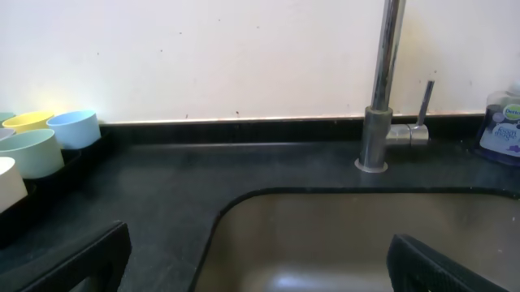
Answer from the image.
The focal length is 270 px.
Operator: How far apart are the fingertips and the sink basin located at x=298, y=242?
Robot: 339 millimetres
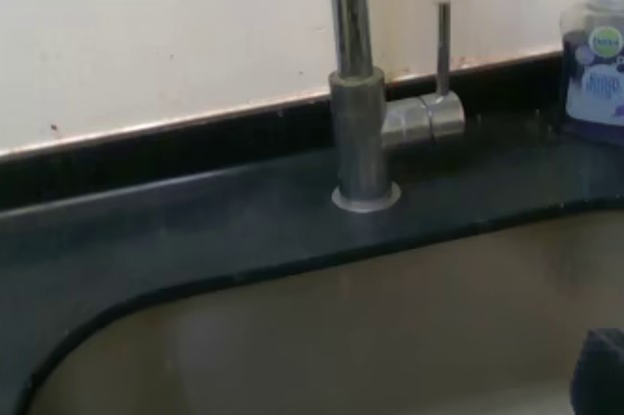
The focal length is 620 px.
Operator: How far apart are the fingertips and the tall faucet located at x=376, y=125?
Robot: 329 millimetres
